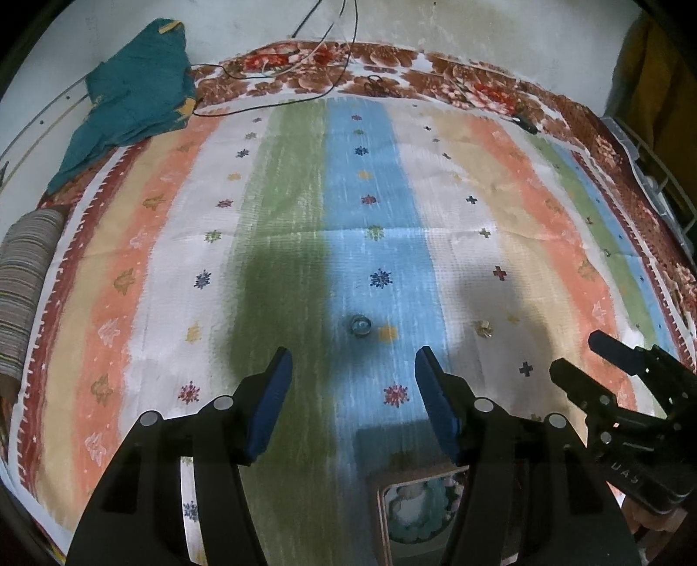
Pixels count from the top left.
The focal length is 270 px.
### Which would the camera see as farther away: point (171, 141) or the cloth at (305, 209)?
It would be point (171, 141).

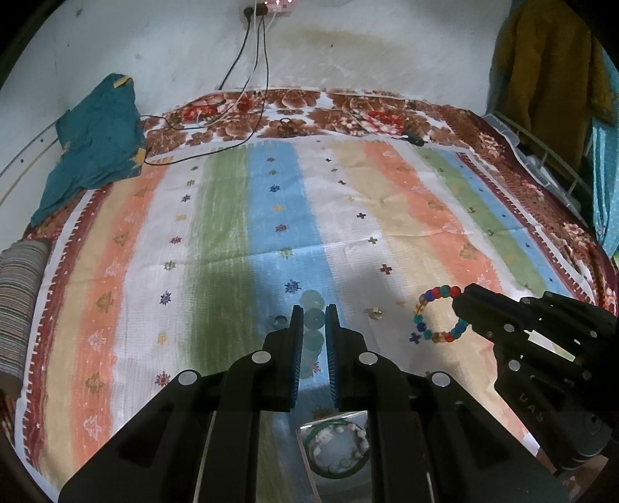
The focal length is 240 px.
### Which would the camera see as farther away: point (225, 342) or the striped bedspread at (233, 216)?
It would be the striped bedspread at (233, 216).

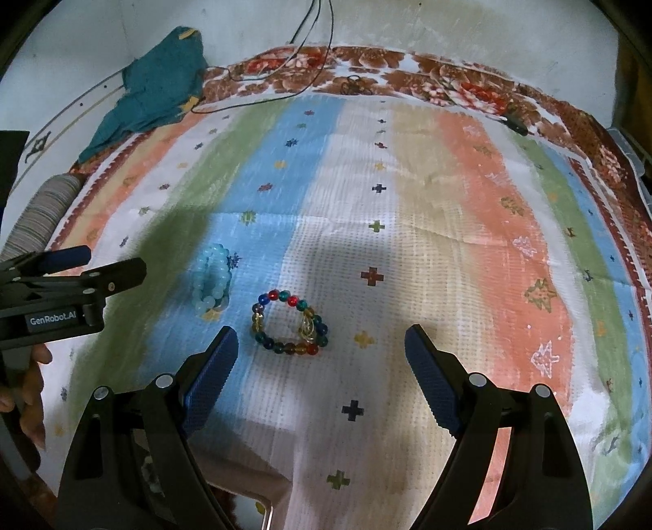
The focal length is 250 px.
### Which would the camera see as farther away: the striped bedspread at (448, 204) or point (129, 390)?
It would be the striped bedspread at (448, 204).

